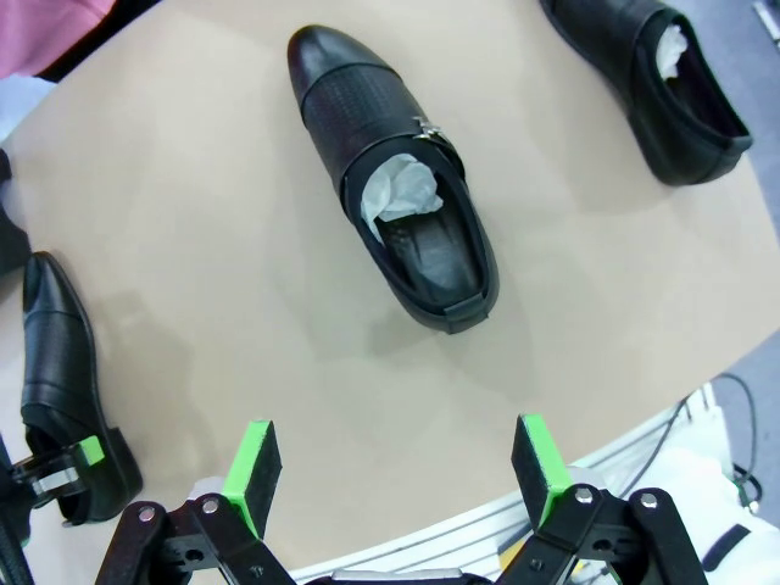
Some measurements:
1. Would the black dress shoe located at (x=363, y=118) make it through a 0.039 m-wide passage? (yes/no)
no
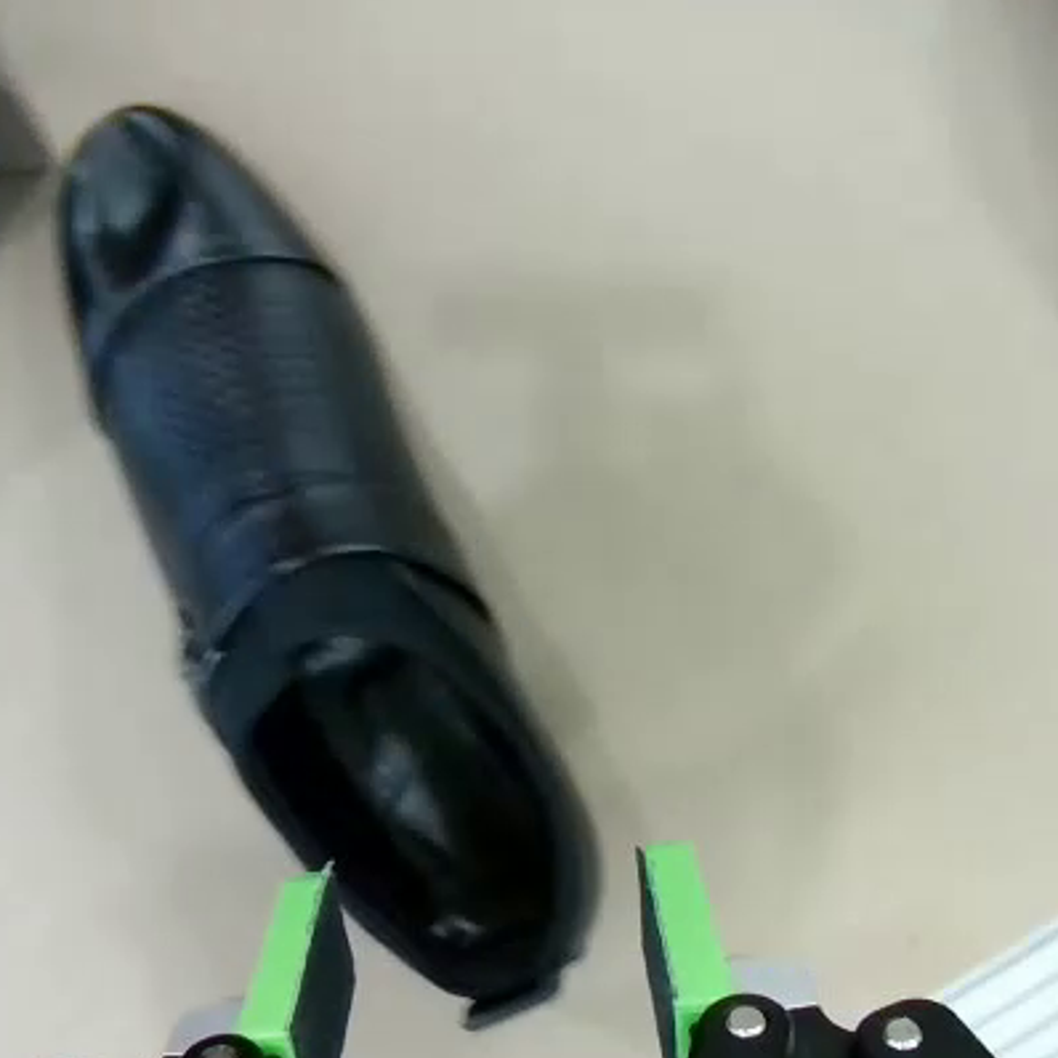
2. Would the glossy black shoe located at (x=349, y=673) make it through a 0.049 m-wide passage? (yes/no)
no
